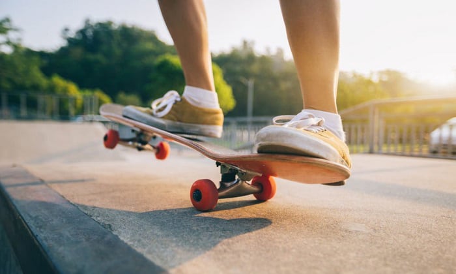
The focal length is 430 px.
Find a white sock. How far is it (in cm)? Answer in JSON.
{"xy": [331, 122], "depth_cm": 86.6}
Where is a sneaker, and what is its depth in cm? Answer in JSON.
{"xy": [178, 117], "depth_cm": 117.2}
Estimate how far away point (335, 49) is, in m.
0.866
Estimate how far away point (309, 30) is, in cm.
84.7
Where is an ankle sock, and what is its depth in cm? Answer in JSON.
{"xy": [200, 97], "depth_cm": 116.7}
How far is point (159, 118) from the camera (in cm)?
117.3
